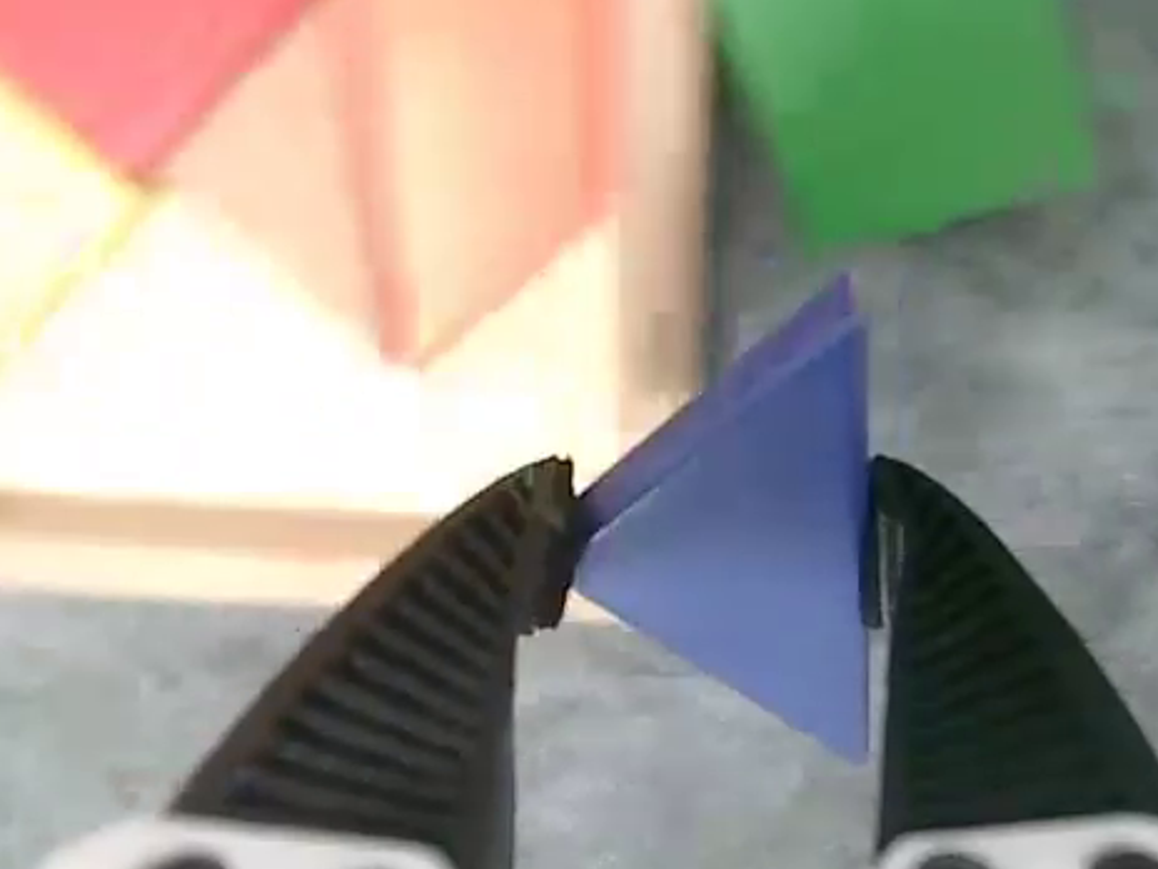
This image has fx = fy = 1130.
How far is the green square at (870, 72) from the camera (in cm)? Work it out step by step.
Real size: about 3.5 cm
Endpoints: (751, 107), (1063, 18)
Size in pixels = sqrt((1063 - 751)^2 + (107 - 18)^2) = 324 px
Depth = focal length * real size / size in pixels = 1130 * 3.5 / 324 = 12.2 cm
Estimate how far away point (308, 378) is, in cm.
15.4
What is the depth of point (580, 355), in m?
0.149
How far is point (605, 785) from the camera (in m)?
0.191
